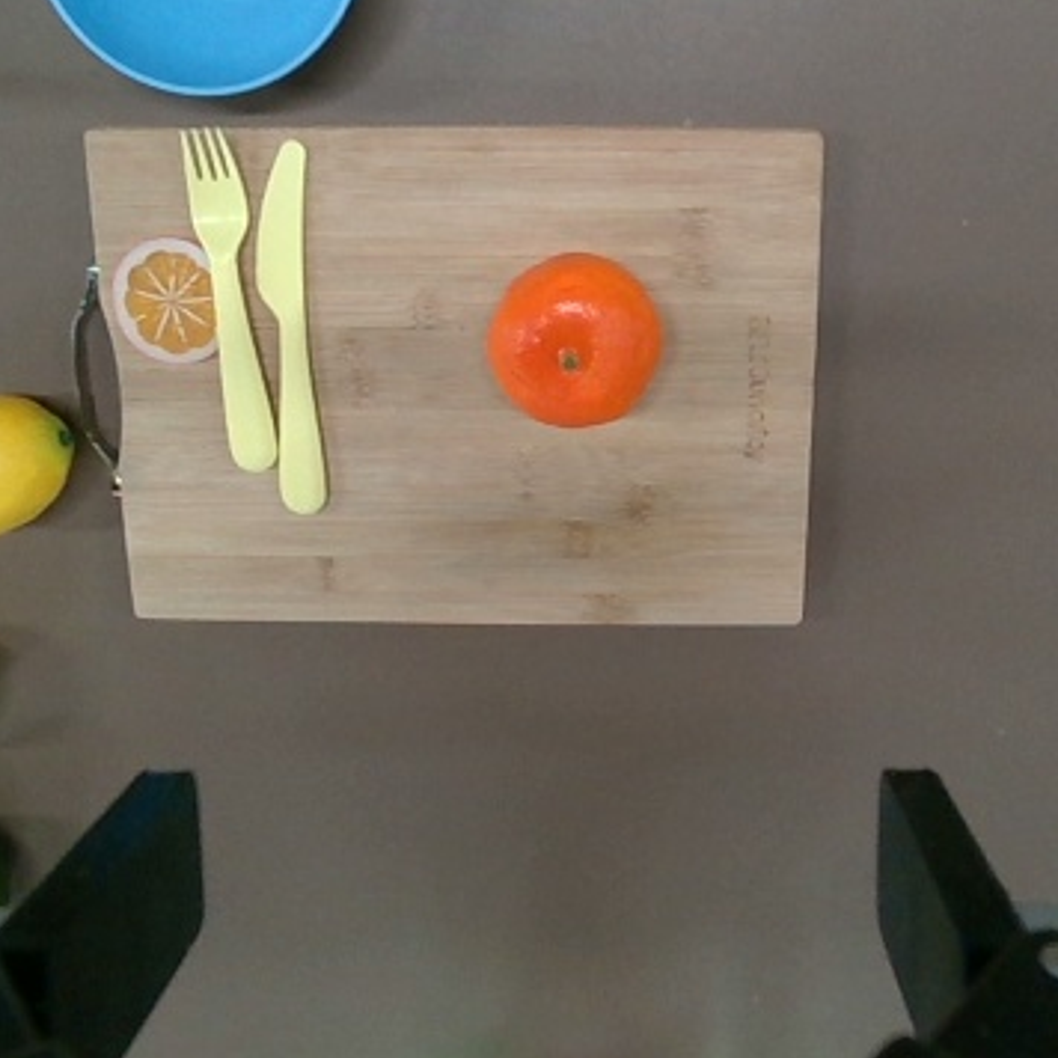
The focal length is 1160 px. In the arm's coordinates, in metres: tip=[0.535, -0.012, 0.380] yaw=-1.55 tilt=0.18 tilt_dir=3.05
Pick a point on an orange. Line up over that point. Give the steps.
Orange: at (578, 340)
Going straight down, the gripper lands at: (605, 305)
Offset right in the picture ≈ -0.011 m
Offset up in the picture ≈ -0.014 m
Picture right, in the arm's axes = (cos(yaw), sin(yaw)) = (cos(-1.55), sin(-1.55)) = (0.021, -1.000)
Picture up, in the arm's axes = (-sin(yaw), cos(yaw)) = (1.000, 0.021)
Move = offset right * picture right + offset up * picture up = -0.011 * (0.021, -1.000) + (-0.014) * (1.000, 0.021) = (-0.014, 0.011) m
Goal = tip + move = (0.535, -0.012) + (-0.014, 0.011) = (0.521, -0.001) m
Length of the move = sqrt((-0.014)^2 + 0.011^2) = 0.018 m
Already lined up (within 0.02 m)? 0.018 < 0.02, so yes
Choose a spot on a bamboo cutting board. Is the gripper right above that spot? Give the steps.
Bamboo cutting board: at (471, 512)
Going straight down, the gripper lands at: (605, 305)
Offset right in the picture ≈ -0.068 m
Offset up in the picture ≈ -0.111 m
Picture right, in the arm's axes = (cos(yaw), sin(yaw)) = (cos(-1.55), sin(-1.55)) = (0.021, -1.000)
Picture up, in the arm's axes = (-sin(yaw), cos(yaw)) = (1.000, 0.021)
Move = offset right * picture right + offset up * picture up = -0.068 * (0.021, -1.000) + (-0.111) * (1.000, 0.021) = (-0.112, 0.066) m
Goal = tip + move = (0.535, -0.012) + (-0.112, 0.066) = (0.423, 0.054) m
Length of the move = sqrt((-0.112)^2 + 0.066^2) = 0.130 m
Lined up (within 0.02 m)? 0.130 >= 0.02, so no
